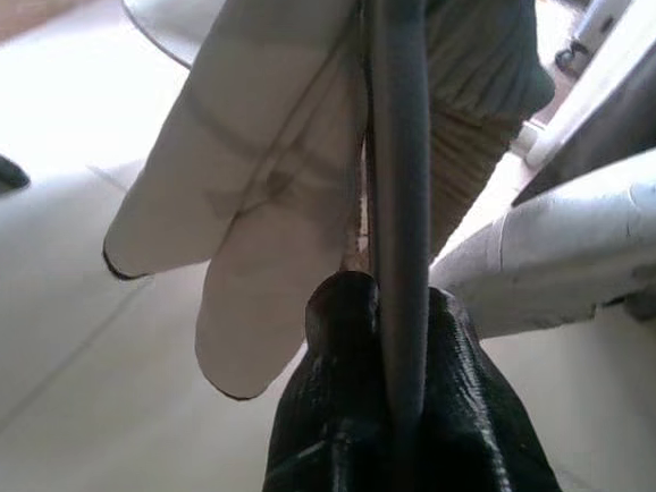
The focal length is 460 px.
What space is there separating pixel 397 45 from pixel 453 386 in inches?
1.84

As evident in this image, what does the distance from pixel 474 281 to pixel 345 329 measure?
13.54 inches

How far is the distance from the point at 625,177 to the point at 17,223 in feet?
3.262

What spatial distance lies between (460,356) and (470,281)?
34.5cm

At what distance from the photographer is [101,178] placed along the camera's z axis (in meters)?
0.958

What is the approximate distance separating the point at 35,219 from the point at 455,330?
1.023 m

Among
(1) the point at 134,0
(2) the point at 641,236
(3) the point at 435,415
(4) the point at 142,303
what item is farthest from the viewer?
(4) the point at 142,303

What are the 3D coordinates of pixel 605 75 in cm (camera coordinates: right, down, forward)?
(57.8, -35.6, 94.7)

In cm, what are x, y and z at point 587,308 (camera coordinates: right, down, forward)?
(18.7, 4.6, 32.5)

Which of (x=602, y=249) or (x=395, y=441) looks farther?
(x=602, y=249)

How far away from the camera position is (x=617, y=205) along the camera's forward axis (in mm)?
291

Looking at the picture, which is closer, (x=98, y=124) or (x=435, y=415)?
(x=435, y=415)

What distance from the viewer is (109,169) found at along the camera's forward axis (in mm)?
971

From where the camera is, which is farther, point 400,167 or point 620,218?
point 620,218

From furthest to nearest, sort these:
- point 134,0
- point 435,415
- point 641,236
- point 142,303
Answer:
point 142,303
point 134,0
point 641,236
point 435,415

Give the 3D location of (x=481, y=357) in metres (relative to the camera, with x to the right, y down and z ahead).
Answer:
(0.023, 0.017, 0.068)

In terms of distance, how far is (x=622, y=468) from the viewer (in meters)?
0.816

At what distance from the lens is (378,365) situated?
6.5 centimetres

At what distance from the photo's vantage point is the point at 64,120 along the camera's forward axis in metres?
1.016

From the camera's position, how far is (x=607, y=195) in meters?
0.299

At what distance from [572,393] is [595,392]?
48mm

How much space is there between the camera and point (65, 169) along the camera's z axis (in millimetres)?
960

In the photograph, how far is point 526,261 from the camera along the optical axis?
13.40 inches
